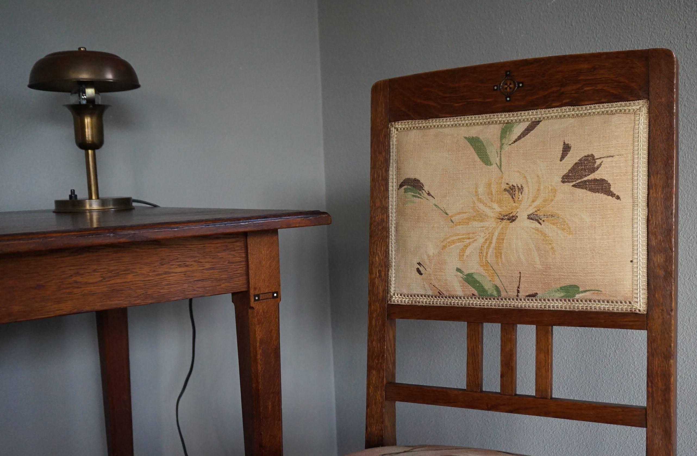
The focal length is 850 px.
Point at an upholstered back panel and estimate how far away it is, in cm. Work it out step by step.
Pixel: (521, 209)
Endpoints: (391, 219), (646, 196)
Apparent span = √((646 - 391)² + (219 - 196)²) = 256 px
Real span ≈ 40.2 cm
Distance from the camera = focal length · real span / apparent span = 850 · 40.2 / 256 = 133.5 cm
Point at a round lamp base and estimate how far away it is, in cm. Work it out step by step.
Pixel: (93, 204)
Endpoints: (53, 206), (132, 202)
Apparent span = √((132 - 53)² + (206 - 202)²) = 79 px
Real span ≈ 14.7 cm
Distance from the camera = focal length · real span / apparent span = 850 · 14.7 / 79 = 158.2 cm
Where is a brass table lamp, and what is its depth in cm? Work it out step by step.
Pixel: (86, 110)
Endpoints: (80, 47), (95, 209)
Apparent span = √((95 - 80)² + (209 - 47)²) = 163 px
Real span ≈ 30.3 cm
Distance from the camera = focal length · real span / apparent span = 850 · 30.3 / 163 = 158.0 cm
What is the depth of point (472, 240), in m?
1.36
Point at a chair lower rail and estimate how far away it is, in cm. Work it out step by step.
Pixel: (518, 403)
Endpoints: (385, 391), (644, 416)
Apparent span = √((644 - 385)² + (416 - 391)²) = 260 px
Real span ≈ 40.7 cm
Distance from the camera = focal length · real span / apparent span = 850 · 40.7 / 260 = 133.1 cm
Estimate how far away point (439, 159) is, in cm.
138.8
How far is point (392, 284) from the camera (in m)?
1.42
